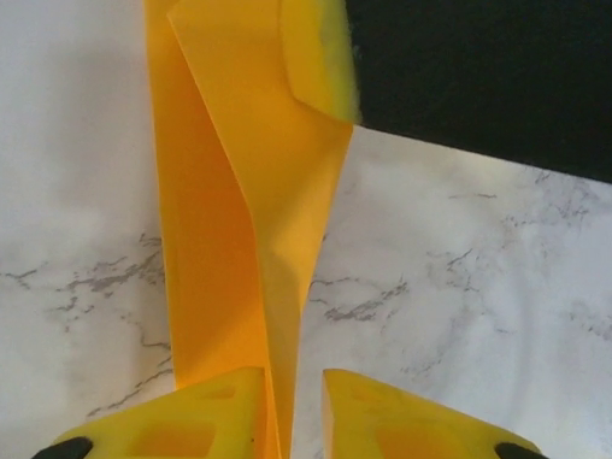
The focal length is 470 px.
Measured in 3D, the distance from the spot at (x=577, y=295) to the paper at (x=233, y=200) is 159 millimetres.
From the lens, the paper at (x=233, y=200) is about 97 millimetres away.
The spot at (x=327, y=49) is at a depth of 66 millimetres.
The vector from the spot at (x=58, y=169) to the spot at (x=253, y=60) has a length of 42 millimetres.
